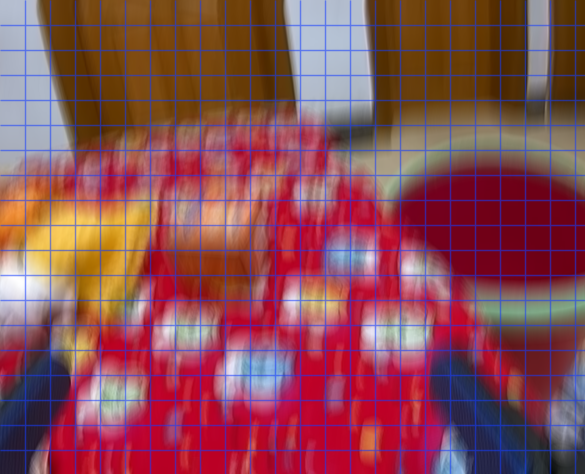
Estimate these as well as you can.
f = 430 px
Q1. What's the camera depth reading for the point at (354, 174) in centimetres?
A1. ~37 cm

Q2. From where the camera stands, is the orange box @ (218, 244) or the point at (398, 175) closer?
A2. the orange box @ (218, 244)

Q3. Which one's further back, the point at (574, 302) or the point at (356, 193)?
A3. the point at (356, 193)

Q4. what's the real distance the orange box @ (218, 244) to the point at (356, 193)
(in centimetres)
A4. ~15 cm

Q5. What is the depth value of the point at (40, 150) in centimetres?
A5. ~158 cm

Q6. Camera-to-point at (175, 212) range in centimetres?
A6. ~35 cm

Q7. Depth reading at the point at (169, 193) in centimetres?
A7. ~38 cm

